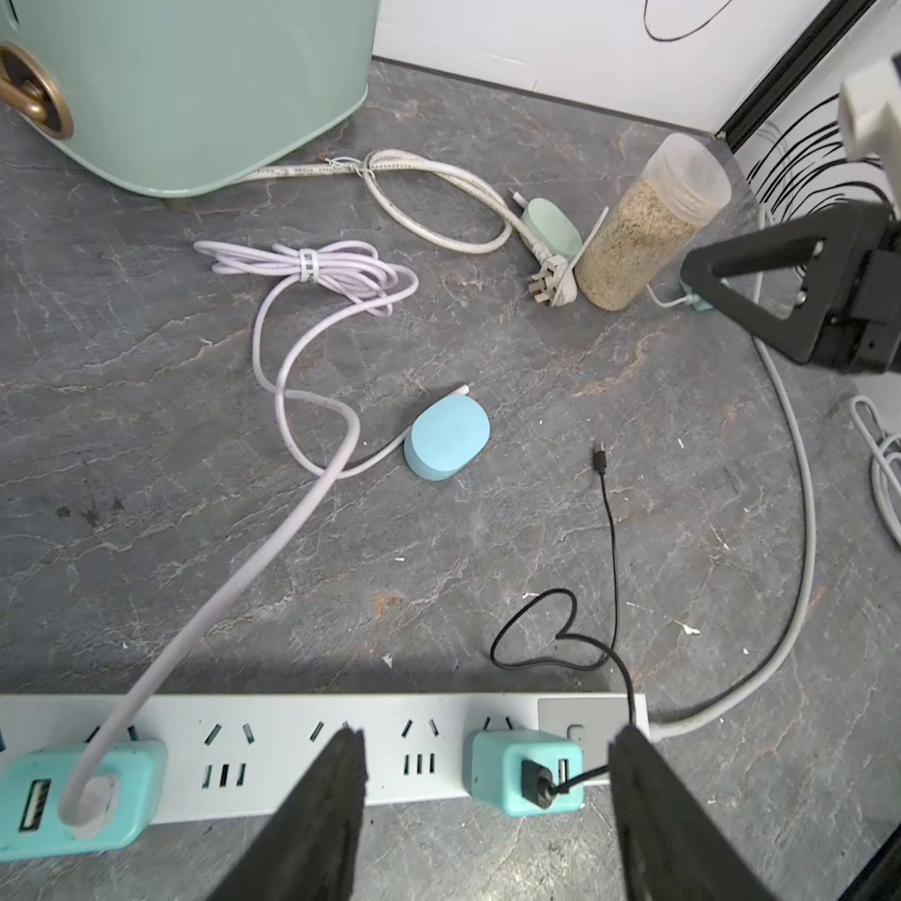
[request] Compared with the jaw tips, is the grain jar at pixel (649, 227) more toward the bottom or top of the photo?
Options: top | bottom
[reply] top
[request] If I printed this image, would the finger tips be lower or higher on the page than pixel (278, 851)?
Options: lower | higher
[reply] higher
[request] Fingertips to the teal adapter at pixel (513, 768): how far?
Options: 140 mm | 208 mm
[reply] 140 mm
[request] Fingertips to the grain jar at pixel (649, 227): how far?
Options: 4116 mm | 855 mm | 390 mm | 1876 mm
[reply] 390 mm
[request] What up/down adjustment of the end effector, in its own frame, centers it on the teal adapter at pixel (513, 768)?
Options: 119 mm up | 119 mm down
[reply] 119 mm down
